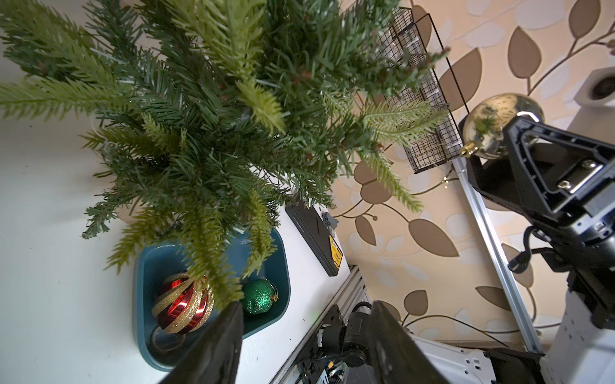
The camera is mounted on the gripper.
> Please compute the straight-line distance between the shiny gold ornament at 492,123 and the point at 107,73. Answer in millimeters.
322 millimeters
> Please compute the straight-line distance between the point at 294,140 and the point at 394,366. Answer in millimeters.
111 millimeters
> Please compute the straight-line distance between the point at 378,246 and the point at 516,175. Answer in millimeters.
589 millimeters
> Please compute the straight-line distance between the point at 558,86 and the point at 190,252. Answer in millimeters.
759 millimeters
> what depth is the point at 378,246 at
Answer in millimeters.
749 millimeters
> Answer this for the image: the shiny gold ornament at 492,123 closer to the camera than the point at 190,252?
No
